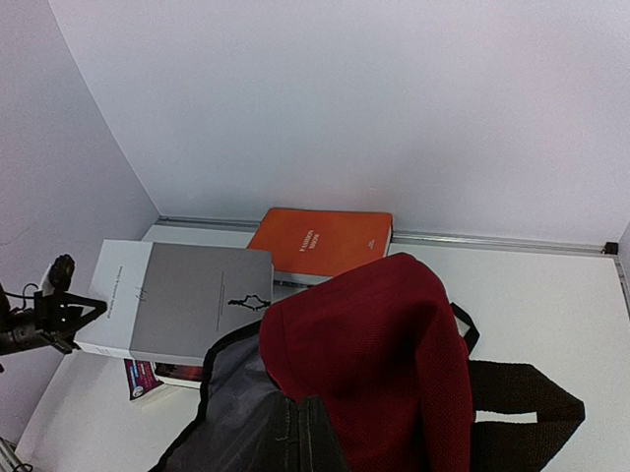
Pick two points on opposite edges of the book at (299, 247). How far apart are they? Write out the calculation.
Real span ≈ 26.9 cm
Endpoints: (248, 245), (386, 251)
Span in pixels = √((386 − 248)² + (251 − 245)²) = 138 px
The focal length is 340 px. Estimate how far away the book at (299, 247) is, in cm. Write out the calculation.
Depth = focal length × real span / span in pixels = 340 × 26.9 / 138 = 66.3 cm
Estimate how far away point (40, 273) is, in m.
0.58
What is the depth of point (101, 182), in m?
0.73
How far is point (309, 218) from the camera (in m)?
0.69
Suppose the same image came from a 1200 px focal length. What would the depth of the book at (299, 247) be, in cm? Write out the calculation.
Depth = focal length × real span / span in pixels = 1200 × 26.9 / 138 = 233.9 cm
